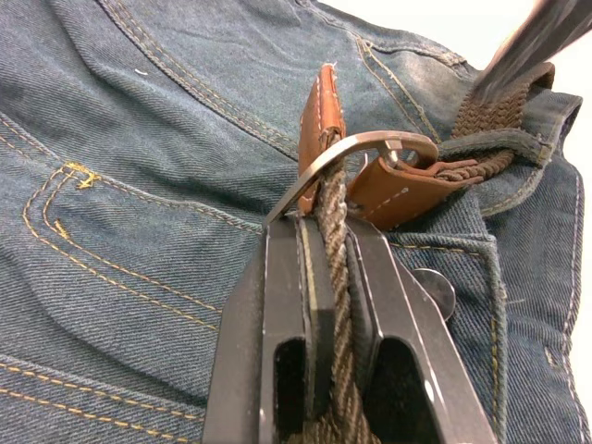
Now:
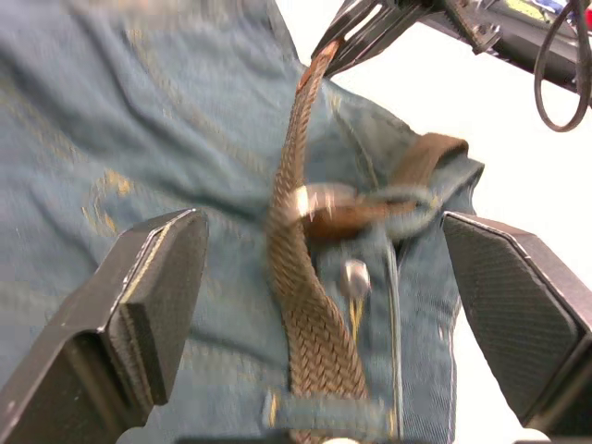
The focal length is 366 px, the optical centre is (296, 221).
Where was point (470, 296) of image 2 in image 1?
on the gripper
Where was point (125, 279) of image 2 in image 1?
on the gripper
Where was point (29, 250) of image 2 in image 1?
out of view
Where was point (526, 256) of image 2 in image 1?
on the gripper
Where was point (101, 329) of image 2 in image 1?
on the gripper
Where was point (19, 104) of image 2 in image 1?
out of view
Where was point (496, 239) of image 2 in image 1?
on the gripper
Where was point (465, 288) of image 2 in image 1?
on the gripper
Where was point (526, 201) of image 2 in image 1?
out of view
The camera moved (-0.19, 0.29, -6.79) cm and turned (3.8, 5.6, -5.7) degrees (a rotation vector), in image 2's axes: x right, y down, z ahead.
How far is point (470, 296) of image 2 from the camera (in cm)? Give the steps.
Same point in image 1: it moves with the camera, so can't triangulate
Depth ≈ 8.3 cm
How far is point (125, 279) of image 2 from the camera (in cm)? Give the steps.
Same point in image 1: it moves with the camera, so can't triangulate
Depth ≈ 5.5 cm
